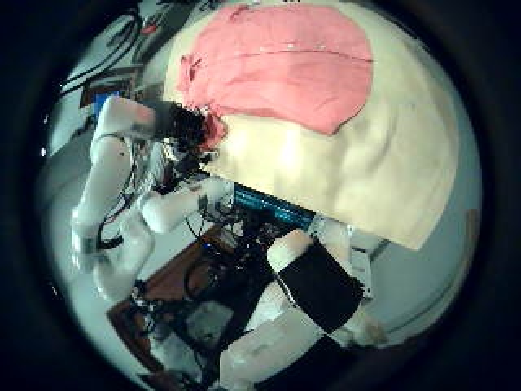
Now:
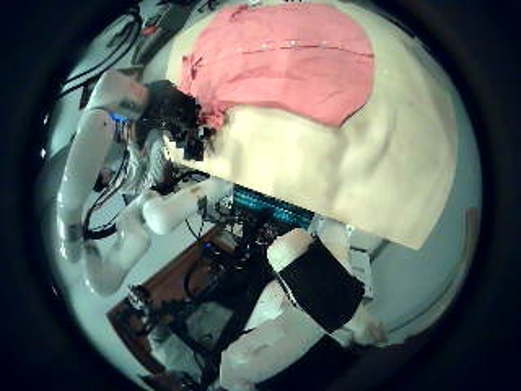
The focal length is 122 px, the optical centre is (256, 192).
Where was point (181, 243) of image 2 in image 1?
[181, 242]
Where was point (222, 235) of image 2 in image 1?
[222, 234]
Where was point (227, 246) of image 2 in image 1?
[227, 246]
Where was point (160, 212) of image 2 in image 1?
[160, 212]
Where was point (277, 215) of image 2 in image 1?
[279, 215]
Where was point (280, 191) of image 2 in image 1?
[281, 191]
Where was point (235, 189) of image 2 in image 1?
[236, 189]
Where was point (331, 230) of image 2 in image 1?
[331, 230]
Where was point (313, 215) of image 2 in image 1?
[314, 215]
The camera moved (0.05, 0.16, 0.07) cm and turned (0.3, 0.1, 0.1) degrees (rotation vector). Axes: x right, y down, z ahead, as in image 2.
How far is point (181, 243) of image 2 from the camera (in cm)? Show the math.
Same point in image 1: (181, 242)
Lens distortion: too large to triangulate
Depth ≈ 138.0 cm
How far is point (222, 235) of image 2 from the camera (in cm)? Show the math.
Same point in image 1: (222, 234)
Lens distortion: small
Without the rotation = (222, 234) rotated by (-0.3, -0.1, -0.1) degrees = (222, 235)
Shift in x = 222 - 222 = 0 px, too small to triangulate
Depth ≈ 186.4 cm
